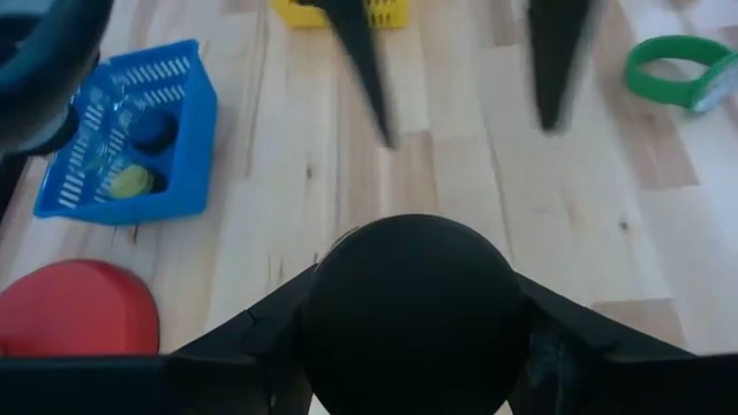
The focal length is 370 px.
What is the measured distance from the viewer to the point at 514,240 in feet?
0.847

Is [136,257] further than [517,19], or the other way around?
[517,19]

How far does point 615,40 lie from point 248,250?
0.348 m

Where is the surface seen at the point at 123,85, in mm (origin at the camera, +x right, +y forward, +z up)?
(-225, 336, 114)

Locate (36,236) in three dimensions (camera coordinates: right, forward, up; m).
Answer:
(-0.301, 0.331, -0.023)

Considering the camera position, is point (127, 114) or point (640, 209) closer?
point (640, 209)

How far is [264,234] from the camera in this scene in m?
0.293

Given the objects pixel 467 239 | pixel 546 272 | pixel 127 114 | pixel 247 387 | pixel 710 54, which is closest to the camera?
pixel 247 387

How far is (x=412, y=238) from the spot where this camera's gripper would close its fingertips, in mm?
33

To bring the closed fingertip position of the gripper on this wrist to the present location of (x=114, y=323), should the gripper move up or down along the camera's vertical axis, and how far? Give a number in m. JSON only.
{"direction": "down", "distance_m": 0.059}

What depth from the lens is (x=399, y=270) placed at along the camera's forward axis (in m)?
0.077

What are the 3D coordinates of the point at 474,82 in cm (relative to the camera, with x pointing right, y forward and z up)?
(8.8, 31.9, 11.0)

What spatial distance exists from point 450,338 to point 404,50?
1.065 feet

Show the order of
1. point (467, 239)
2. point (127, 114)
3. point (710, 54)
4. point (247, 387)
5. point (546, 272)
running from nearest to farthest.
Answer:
point (247, 387)
point (467, 239)
point (546, 272)
point (710, 54)
point (127, 114)

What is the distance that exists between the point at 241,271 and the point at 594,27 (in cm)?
35.9

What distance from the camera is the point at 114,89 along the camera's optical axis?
1.082ft

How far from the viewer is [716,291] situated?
224 mm

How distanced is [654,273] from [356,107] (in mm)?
251

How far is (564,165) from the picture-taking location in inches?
10.80

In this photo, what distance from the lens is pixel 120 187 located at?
1.005 feet

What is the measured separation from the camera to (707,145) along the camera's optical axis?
0.858 ft

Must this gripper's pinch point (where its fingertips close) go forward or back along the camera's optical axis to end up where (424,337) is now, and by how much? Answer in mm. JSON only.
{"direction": "back", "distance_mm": 35}

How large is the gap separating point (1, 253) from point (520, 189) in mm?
446

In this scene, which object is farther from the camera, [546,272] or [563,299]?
[546,272]

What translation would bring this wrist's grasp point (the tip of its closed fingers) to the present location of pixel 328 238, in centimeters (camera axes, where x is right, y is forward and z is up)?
(-4.3, 17.3, -0.1)

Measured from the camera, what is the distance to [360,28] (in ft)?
0.390

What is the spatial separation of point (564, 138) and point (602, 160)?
0.031 meters
